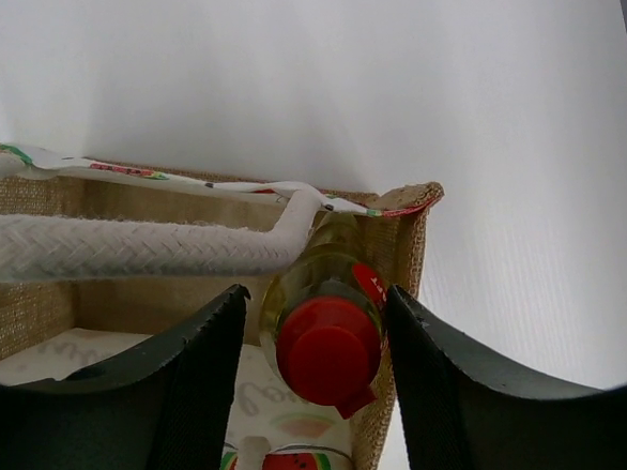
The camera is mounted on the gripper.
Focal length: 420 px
The red cap seen at (326, 349) and the spot at pixel (594, 86): how much farther off is the second one? Report lengths in cm. Number only. Answer: 19.9
Please compare the spot at pixel (1, 378) and the spot at pixel (595, 256) and say which is nearer to the camera. Answer: spot at pixel (1, 378)
If I'm looking through this camera, how far away is the spot at pixel (572, 276)? Report lengths in cm. Number only. Answer: 31.2
Say the depth of the spot at pixel (508, 303). Report lengths in cm. Number only. Answer: 31.1
How far from the red cap seen at (326, 349) is the spot at pixel (1, 378)? Report lengths in cm. Number only. Answer: 17.6
Could you estimate how far the spot at pixel (268, 152) is from the camera? Report lengths in cm. Number only. Answer: 30.5
Where along the depth axis is the spot at pixel (397, 454), counting from the camera? Report lengths in cm. Number only. Answer: 31.0
